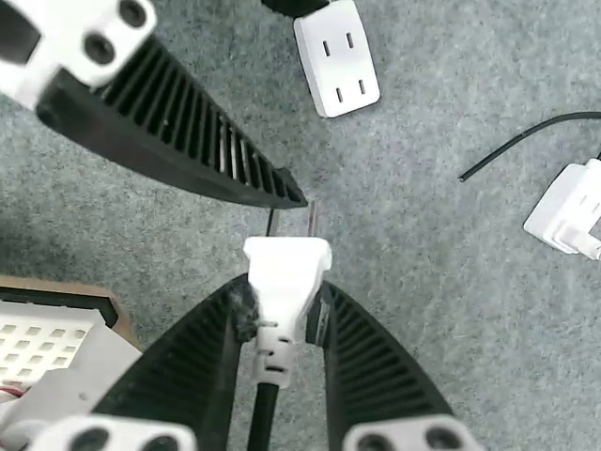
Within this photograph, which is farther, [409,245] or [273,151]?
[409,245]

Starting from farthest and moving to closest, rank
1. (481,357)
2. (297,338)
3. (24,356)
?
1. (481,357)
2. (24,356)
3. (297,338)

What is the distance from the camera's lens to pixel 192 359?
0.094m

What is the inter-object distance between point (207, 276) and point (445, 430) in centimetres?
17.3

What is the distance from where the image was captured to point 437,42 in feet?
0.716

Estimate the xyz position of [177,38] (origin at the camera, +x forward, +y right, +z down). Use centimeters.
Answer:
(19.7, -6.1, -8.7)

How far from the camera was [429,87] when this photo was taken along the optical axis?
0.223 metres

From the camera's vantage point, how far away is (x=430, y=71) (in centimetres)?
22.1

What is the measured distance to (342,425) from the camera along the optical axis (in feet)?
0.263

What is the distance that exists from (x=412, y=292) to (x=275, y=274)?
0.515 feet

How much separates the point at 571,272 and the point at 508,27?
0.510 ft

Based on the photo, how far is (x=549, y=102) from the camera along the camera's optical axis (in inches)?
9.37

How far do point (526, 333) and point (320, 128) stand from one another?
19.1 centimetres

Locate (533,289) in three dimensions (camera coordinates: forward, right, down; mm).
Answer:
(270, 143, 41)

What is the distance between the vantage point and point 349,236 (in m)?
0.238

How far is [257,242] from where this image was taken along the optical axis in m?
0.121

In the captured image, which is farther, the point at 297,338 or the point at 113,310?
the point at 113,310

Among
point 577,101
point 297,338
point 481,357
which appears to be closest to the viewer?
point 297,338

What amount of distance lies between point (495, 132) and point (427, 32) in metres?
0.067

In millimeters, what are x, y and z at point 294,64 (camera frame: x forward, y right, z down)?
(209, -7, -80)

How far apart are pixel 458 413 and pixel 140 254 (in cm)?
22.9

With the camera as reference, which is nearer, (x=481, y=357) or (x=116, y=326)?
(x=116, y=326)

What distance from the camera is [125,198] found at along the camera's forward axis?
0.211 meters
